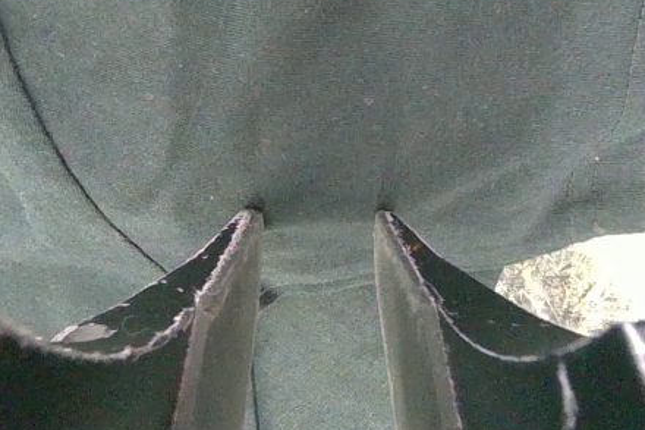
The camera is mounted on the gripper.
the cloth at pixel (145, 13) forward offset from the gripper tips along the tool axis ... 3.2 cm.
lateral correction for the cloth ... Left.
